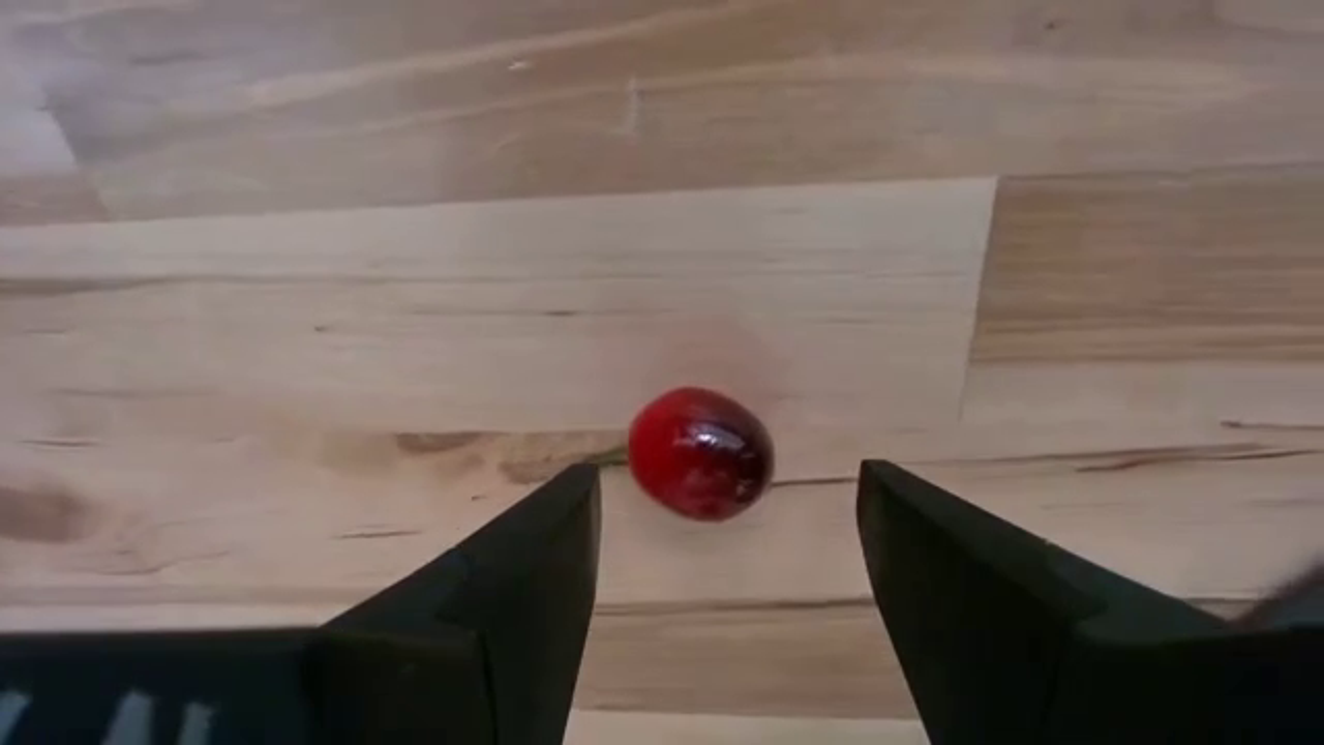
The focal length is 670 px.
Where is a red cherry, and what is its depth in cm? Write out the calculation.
Position in the image: (700, 454)
Opposite edges: (649, 404), (750, 505)
Span in pixels = √((750 - 649)² + (505 - 404)²) = 143 px
Physical span ≈ 2.3 cm
Distance from the camera = focal length × physical span / span in pixels = 670 × 2.3 / 143 = 10.8 cm
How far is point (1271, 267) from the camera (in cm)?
10.3
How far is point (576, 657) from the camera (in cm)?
8.9
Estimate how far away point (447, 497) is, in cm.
13.9
